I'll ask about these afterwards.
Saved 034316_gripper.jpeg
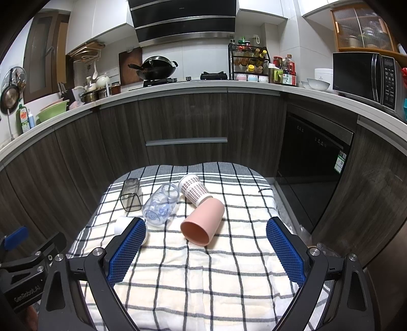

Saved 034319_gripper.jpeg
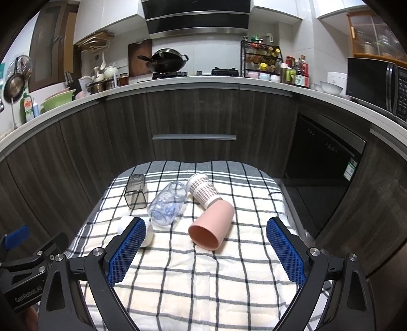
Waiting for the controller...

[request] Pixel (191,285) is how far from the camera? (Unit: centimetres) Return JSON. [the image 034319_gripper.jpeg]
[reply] {"value_cm": 24.5}
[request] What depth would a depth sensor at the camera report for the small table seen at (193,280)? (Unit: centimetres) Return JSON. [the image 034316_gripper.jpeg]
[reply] {"value_cm": 25.8}
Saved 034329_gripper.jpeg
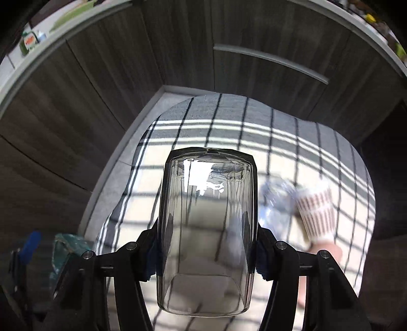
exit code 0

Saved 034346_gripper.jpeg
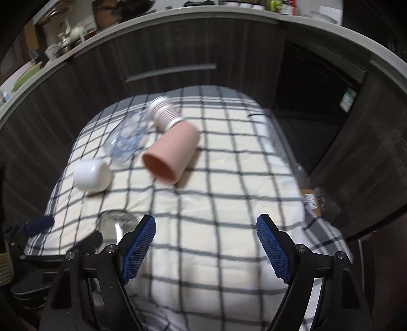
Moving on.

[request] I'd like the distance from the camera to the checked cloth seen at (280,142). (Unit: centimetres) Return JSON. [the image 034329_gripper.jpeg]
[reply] {"value_cm": 28.9}
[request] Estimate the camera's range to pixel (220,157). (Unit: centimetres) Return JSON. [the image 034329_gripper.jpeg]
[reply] {"value_cm": 8.8}
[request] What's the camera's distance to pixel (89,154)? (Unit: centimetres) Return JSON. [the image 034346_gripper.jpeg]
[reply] {"value_cm": 33.8}
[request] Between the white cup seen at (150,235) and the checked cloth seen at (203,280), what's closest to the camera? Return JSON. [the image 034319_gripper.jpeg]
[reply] {"value": "checked cloth"}
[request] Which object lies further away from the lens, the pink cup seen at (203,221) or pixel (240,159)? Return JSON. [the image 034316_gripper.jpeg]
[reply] {"value": "pixel (240,159)"}
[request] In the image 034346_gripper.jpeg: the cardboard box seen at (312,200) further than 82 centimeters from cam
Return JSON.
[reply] {"value": false}
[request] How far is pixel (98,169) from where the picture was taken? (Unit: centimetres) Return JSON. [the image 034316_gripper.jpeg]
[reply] {"value_cm": 101.7}
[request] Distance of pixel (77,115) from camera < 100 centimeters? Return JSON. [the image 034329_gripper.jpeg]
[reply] {"value": true}
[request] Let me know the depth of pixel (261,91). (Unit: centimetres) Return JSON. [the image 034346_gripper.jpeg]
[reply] {"value_cm": 91.4}
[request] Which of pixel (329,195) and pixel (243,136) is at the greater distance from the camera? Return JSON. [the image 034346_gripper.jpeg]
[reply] {"value": "pixel (329,195)"}
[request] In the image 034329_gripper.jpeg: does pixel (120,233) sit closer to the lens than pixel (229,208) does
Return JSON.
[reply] {"value": false}
